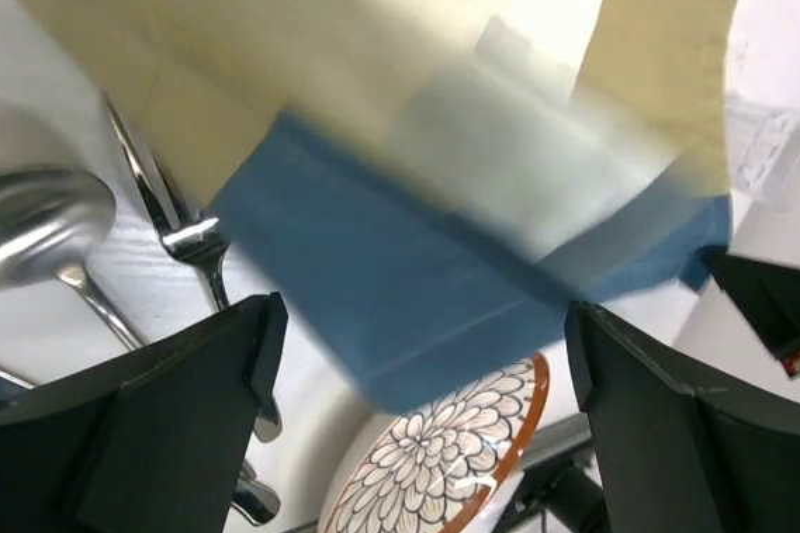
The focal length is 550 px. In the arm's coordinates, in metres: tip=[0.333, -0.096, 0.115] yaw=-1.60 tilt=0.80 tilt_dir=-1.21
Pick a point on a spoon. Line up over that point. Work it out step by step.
Spoon: pixel (55, 213)
Where the gripper would land: (250, 185)
Gap right in the image ≈ -0.063 m
Gap up in the image ≈ 0.021 m (measured in the arm's xy plane; from this camera angle, the point appears below the landing spot)
Image right, in the arm's axes = (cos(yaw), sin(yaw)) = (cos(-1.60), sin(-1.60)) = (-0.029, -1.000)
Image up, in the arm's axes = (-sin(yaw), cos(yaw)) = (1.000, -0.029)
Move = gap right · image right + gap up · image up = -0.063 · (-0.029, -1.000) + 0.021 · (1.000, -0.029) = (0.023, 0.062) m
Target = tip + move = (0.333, -0.096) + (0.023, 0.062) = (0.356, -0.034) m
Length of the move = √(0.023² + 0.062²) = 0.066 m
Lined up before the move (within 0.02 m)? 0.066 ≥ 0.02, so no
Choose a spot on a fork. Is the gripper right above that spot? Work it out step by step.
Fork: pixel (189, 236)
Where the gripper would land: (250, 185)
Gap right in the image ≈ -0.027 m
Gap up in the image ≈ -0.012 m
Image right, in the arm's axes = (cos(yaw), sin(yaw)) = (cos(-1.60), sin(-1.60)) = (-0.029, -1.000)
Image up, in the arm's axes = (-sin(yaw), cos(yaw)) = (1.000, -0.029)
Move = gap right · image right + gap up · image up = -0.027 · (-0.029, -1.000) + (-0.012) · (1.000, -0.029) = (-0.011, 0.027) m
Target = tip + move = (0.333, -0.096) + (-0.011, 0.027) = (0.322, -0.069) m
Length of the move = √((-0.011)² + 0.027²) = 0.029 m
Lined up (within 0.02 m)? 0.029 ≥ 0.02, so no
